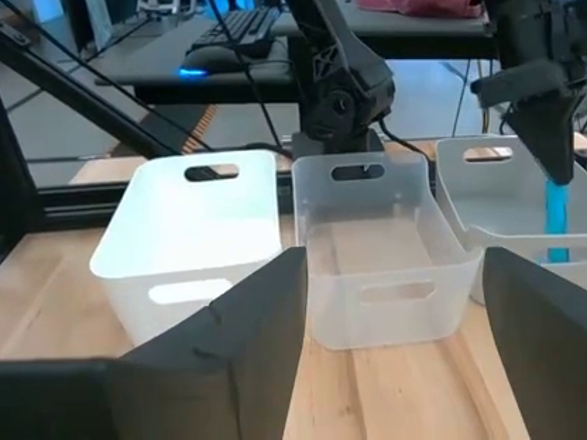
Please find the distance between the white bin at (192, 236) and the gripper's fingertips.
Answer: 419 millimeters.
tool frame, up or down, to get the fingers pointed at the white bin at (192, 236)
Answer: Down.
